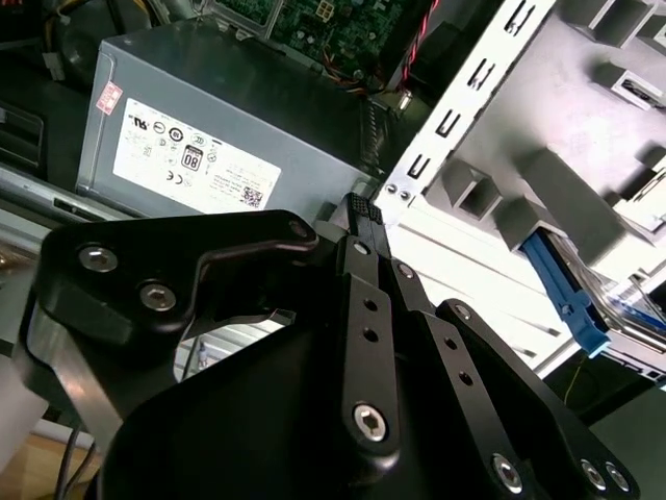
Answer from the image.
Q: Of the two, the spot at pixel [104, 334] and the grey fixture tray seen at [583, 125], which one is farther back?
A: the grey fixture tray seen at [583, 125]
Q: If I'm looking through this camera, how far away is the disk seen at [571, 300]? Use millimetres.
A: 282 mm
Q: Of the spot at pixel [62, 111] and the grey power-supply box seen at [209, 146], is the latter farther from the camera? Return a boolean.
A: false
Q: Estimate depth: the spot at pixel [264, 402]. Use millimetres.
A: 68 mm
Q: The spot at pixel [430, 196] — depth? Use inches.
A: 14.8 in
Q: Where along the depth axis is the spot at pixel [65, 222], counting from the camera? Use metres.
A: 0.217 m
